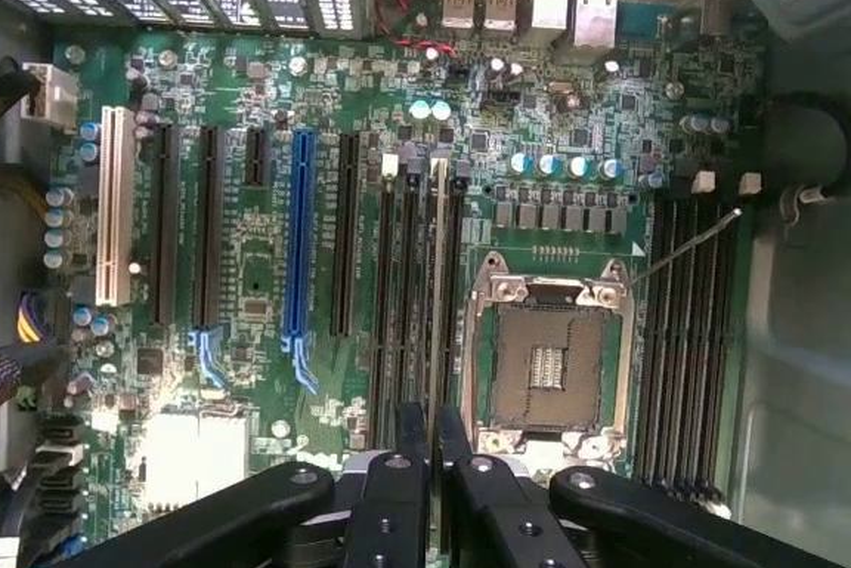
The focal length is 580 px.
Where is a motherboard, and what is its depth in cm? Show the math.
Position in the image: (308, 234)
Opposite edges: (59, 287), (747, 253)
Size in the image = √((747 - 59)² + (287 - 253)²) = 689 px
Real size ≈ 31.0 cm
Depth = focal length × real size / size in the image = 580 × 31.0 / 689 = 26.1 cm
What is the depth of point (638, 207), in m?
0.261
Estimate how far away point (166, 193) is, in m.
0.250
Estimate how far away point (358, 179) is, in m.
0.258
